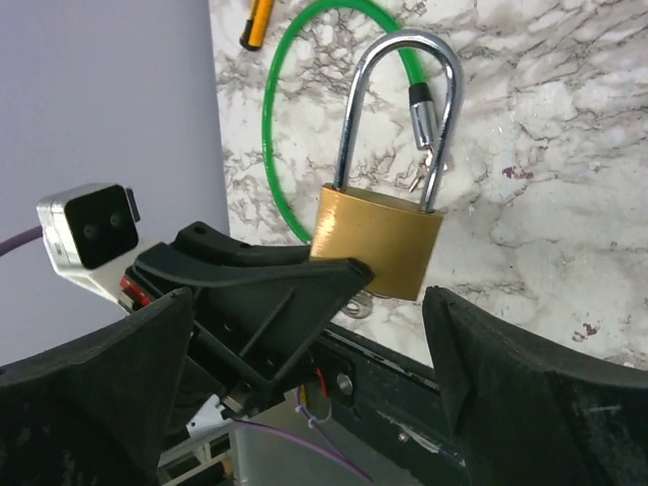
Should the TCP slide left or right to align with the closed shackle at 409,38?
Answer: right
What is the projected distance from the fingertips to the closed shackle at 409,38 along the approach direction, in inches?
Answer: 3.0 inches
